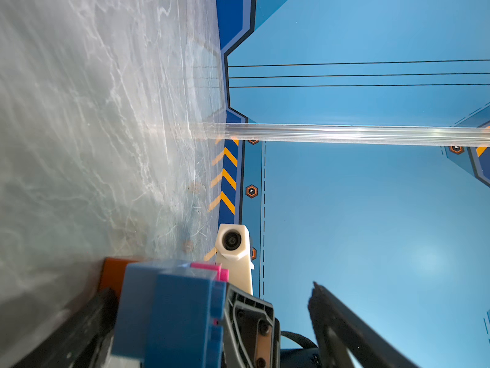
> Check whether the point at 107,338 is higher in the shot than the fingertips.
no
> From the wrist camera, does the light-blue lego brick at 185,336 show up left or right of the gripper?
left
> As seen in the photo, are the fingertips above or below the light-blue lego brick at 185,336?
above
